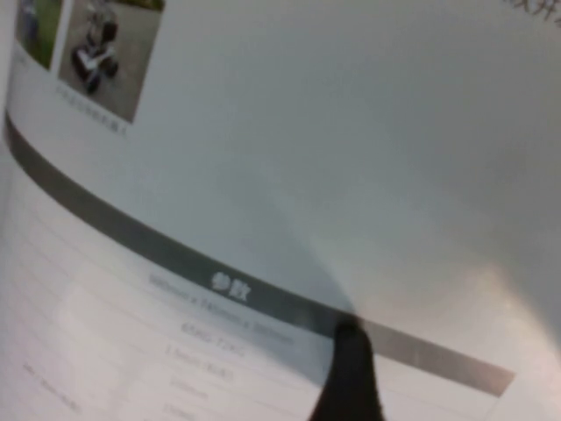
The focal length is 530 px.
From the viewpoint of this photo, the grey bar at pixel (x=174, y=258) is 0.12 m away.
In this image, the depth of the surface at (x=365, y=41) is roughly 0.10 m.
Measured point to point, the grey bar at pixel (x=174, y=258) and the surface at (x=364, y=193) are 0.04 m apart.
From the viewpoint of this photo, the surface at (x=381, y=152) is 0.10 m away.
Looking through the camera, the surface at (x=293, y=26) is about 0.10 m away.
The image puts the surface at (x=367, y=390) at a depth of 0.09 m.
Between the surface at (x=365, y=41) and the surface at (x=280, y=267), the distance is 0.05 m.
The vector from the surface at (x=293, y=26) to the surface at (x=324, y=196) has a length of 0.03 m.
